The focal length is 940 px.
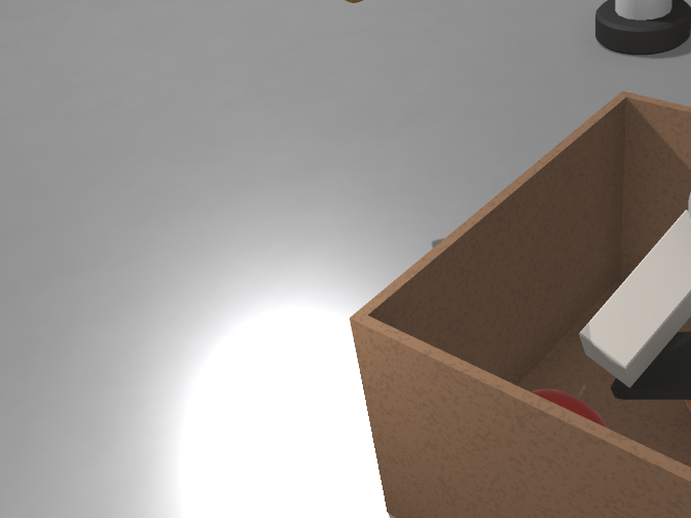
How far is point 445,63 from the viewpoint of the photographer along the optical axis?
1.146 m

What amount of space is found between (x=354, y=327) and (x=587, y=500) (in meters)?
0.154

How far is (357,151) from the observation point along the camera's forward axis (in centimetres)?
100.6

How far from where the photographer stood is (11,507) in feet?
2.225

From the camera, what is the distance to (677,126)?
25.87 inches

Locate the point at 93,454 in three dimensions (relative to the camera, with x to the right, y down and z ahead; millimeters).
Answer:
(-187, 145, 707)

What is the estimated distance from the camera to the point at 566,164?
0.638 meters

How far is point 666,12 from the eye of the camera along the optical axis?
3.562ft

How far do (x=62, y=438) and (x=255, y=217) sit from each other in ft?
0.985

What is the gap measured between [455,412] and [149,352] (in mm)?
366

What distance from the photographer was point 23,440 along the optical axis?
2.398 ft

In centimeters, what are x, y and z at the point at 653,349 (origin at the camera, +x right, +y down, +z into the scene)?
(19.3, 5.7, 58.2)

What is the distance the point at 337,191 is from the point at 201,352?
247 mm

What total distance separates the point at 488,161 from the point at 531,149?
47 mm

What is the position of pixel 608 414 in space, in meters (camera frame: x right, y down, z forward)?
(0.185, 0.110, 0.656)

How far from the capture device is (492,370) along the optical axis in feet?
2.146

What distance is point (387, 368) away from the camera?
524mm
